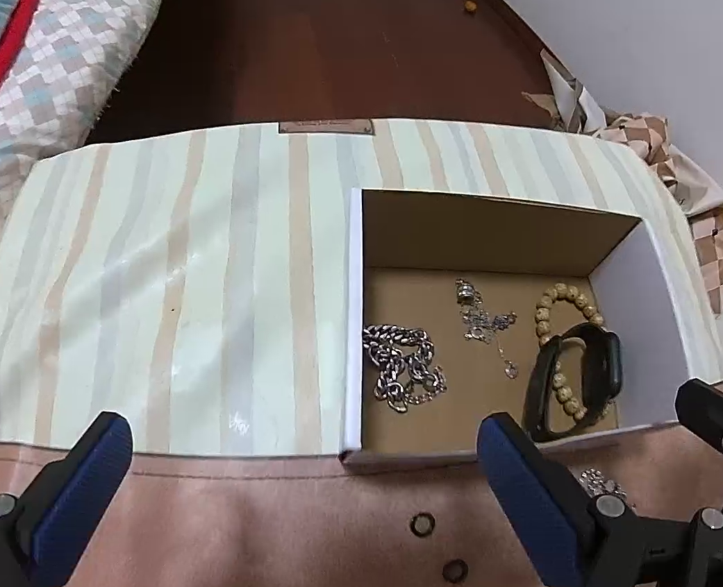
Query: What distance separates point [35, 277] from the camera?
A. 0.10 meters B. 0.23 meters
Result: B
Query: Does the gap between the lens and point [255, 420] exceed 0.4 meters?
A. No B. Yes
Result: A
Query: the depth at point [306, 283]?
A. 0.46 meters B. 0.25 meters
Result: B
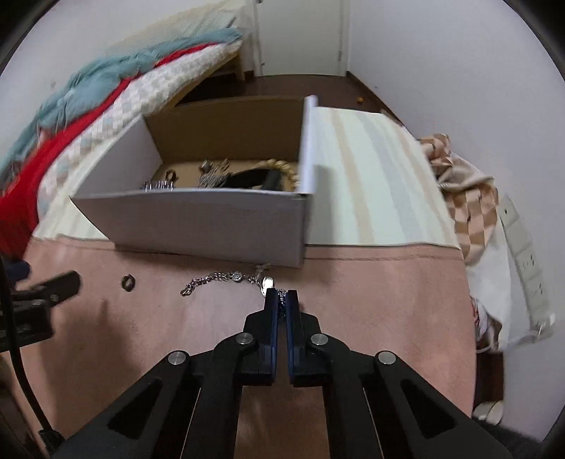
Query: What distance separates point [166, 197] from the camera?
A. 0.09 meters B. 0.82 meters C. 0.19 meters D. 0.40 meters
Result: A
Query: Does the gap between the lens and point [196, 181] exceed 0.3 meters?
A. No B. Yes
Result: A
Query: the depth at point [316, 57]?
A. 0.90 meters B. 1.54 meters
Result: B
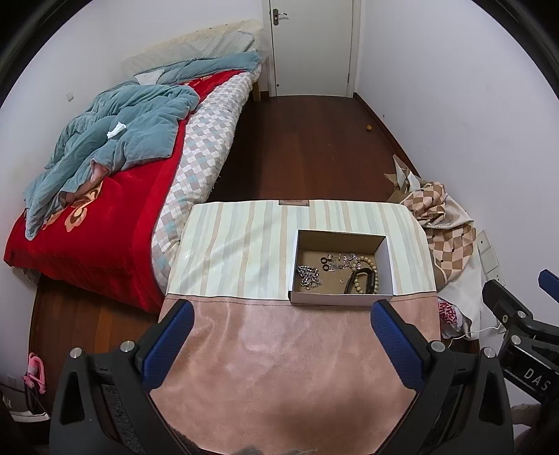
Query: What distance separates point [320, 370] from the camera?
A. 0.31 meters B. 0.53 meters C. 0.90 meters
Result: A
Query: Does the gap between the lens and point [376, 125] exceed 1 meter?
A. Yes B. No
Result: A
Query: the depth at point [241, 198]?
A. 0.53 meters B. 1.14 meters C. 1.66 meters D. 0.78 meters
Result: B
